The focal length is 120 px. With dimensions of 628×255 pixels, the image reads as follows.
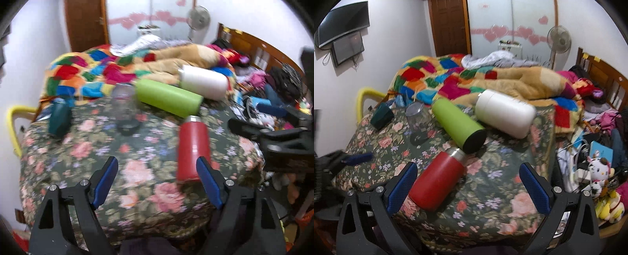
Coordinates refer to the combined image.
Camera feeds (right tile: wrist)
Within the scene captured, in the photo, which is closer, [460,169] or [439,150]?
[460,169]

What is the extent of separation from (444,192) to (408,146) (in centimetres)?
18.2

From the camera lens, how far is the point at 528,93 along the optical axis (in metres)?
0.545

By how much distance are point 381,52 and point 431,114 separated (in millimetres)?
1619

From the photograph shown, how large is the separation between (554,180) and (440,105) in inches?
17.52

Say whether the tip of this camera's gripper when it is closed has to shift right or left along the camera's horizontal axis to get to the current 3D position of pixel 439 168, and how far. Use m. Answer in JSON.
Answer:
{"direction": "left", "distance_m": 0.047}

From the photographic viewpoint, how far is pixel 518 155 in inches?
10.02

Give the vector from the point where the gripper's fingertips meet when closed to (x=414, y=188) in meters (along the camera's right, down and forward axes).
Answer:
(-0.089, 0.061, 0.043)

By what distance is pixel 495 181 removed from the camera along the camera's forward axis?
22.4 cm

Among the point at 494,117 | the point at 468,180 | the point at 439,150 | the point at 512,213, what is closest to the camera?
the point at 512,213

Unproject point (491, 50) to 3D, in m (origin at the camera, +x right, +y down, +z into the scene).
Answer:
(0.422, -1.364, 1.734)

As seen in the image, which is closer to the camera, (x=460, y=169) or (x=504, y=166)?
(x=460, y=169)

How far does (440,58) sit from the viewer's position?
3.233ft

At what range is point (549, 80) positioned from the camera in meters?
0.489

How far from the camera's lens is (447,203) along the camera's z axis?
203mm

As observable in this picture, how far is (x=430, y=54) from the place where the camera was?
2396 mm

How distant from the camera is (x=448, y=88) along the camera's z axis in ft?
2.040

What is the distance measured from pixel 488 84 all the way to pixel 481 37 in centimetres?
162.3

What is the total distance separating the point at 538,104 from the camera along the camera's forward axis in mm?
497

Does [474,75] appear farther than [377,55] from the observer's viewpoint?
No

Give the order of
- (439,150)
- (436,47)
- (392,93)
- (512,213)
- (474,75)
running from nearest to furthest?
(512,213)
(439,150)
(474,75)
(392,93)
(436,47)

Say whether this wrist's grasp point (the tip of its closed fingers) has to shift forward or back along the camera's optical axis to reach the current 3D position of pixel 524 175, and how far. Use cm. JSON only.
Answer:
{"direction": "back", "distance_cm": 2.6}

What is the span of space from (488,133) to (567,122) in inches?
17.42

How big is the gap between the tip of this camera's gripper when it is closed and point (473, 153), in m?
0.146

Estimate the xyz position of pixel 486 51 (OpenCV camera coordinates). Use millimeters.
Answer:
(340, -1351, 1771)

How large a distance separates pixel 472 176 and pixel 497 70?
0.668 metres

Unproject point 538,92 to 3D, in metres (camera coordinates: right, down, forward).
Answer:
(0.372, -0.193, 0.528)
